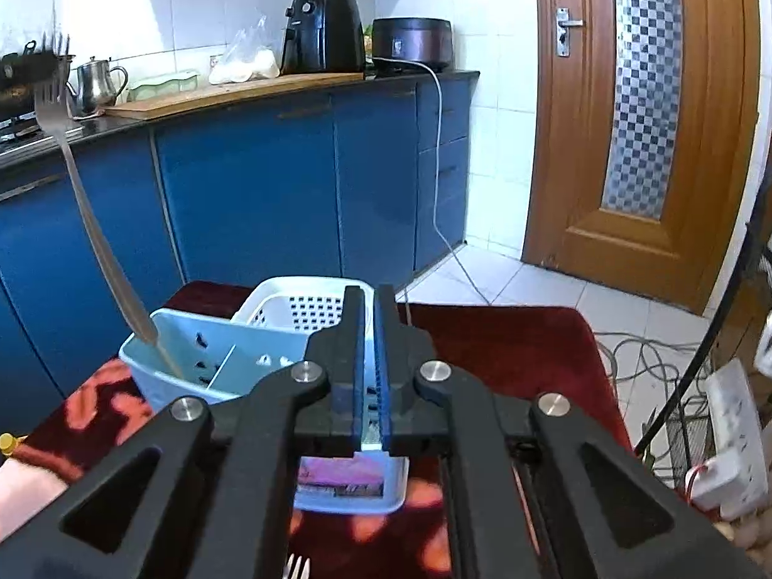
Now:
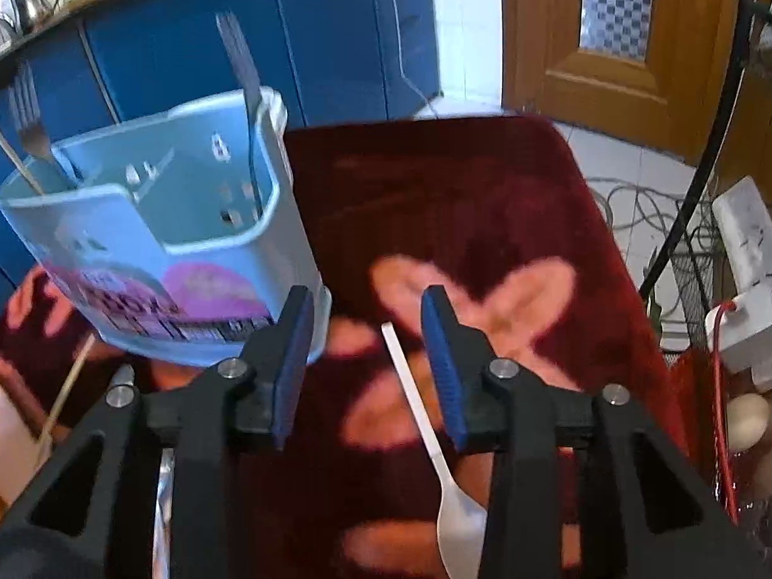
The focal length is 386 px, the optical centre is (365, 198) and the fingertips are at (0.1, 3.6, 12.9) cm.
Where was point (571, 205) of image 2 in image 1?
[593, 390]
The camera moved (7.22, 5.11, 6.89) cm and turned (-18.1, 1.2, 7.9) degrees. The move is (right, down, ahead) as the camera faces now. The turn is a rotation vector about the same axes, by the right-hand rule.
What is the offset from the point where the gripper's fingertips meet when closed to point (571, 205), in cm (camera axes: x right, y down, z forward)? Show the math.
Match in image 1: (593, 390)
Lens distortion: too large to triangulate
Depth by eye ≈ 27.7 cm
Right of the camera ≈ 16.5 cm
Down from the camera ≈ 0.5 cm
From the fingertips = (right, down, depth) - fingertips = (16.5, 0.5, 27.7) - (0.1, 3.6, 12.9) = (16.4, -3.1, 14.8) cm
Is that point where the fingertips would close? no
